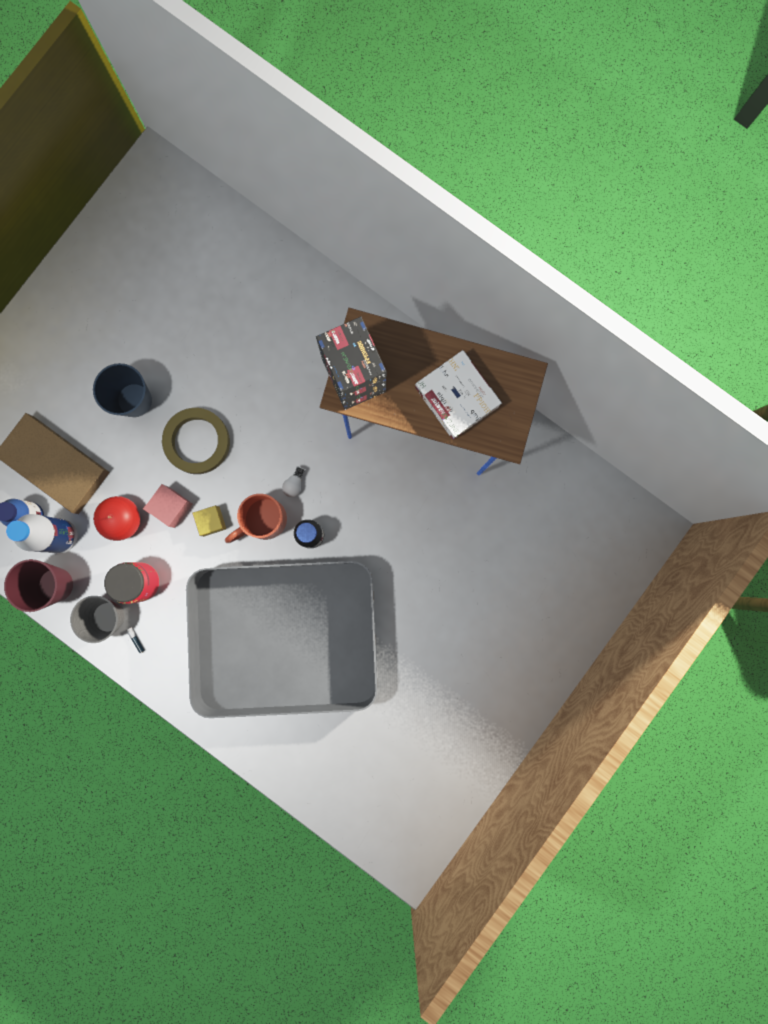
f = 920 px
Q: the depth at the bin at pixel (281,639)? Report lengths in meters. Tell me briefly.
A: Around 1.51 meters.
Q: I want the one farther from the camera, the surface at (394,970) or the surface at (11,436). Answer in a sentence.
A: It's the surface at (394,970).
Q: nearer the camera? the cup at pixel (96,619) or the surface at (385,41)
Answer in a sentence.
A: The cup at pixel (96,619) is nearer the lens.
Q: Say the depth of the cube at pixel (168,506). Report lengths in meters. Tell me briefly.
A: Close to 1.47 meters.
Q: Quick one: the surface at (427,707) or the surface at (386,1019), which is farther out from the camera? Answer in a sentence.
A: My answer is the surface at (386,1019).
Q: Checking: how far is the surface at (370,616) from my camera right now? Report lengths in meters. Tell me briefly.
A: Around 1.51 meters.
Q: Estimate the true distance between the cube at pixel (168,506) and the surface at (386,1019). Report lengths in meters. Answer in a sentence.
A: I'd say 1.35 meters.
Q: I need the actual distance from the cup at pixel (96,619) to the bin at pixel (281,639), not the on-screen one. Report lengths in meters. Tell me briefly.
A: About 0.31 meters, straight-line.
